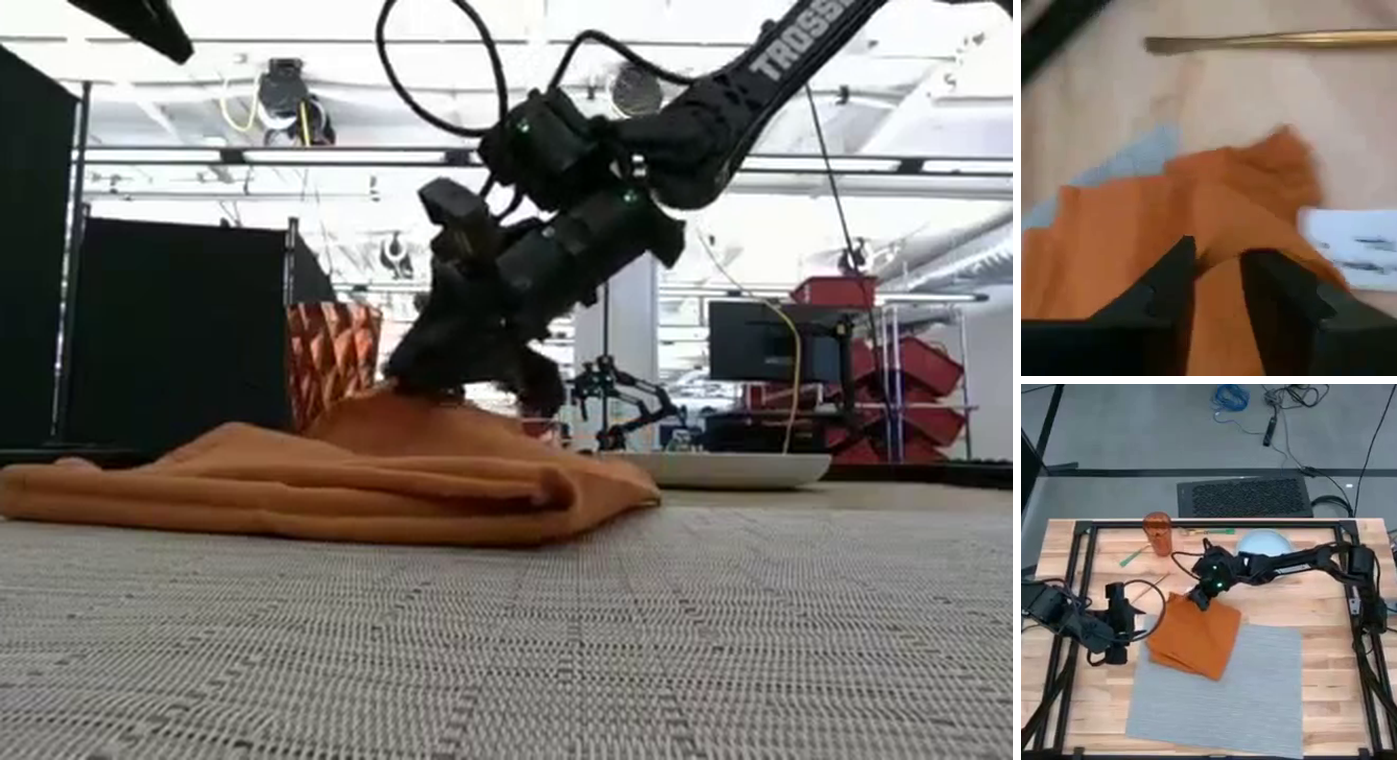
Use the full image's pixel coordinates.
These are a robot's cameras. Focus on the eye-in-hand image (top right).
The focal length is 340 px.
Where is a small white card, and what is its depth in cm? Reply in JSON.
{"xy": [1371, 251], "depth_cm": 14.6}
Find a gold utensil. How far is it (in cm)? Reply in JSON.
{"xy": [1298, 39], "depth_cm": 20.2}
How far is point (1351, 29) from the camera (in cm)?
18.2
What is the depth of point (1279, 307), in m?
0.074
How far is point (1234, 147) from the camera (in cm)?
19.4
